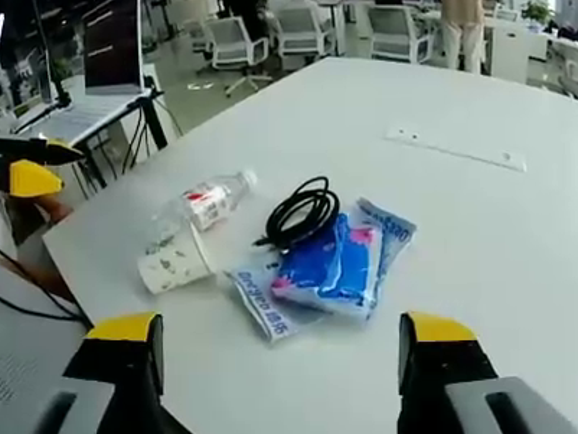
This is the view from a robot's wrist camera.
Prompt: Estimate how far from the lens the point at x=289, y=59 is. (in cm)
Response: The z-distance from the camera to the point at x=289, y=59 is 300.3 centimeters.

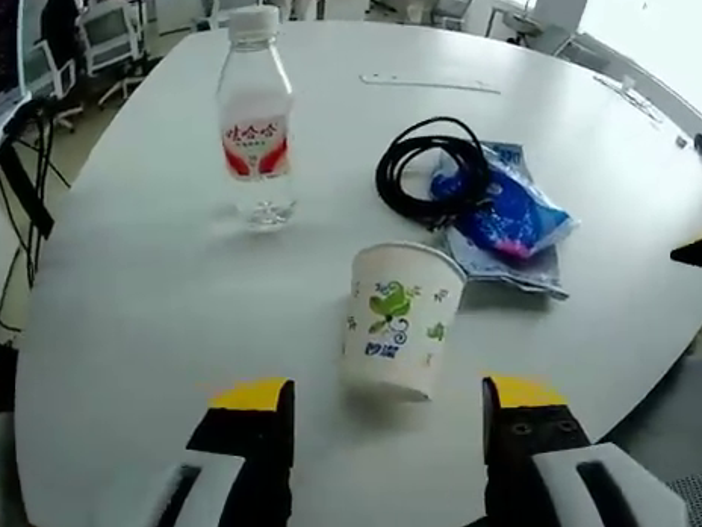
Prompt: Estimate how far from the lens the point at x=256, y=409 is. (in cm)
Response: The z-distance from the camera to the point at x=256, y=409 is 9.0 centimeters.

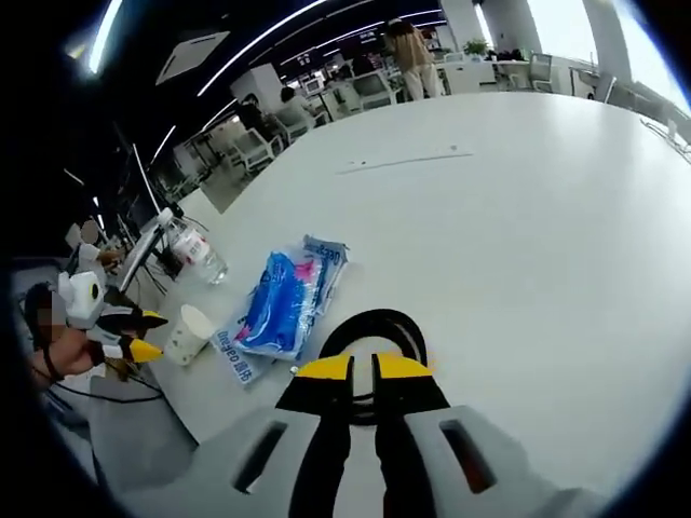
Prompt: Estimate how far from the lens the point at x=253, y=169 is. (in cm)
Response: The z-distance from the camera to the point at x=253, y=169 is 293.6 centimeters.

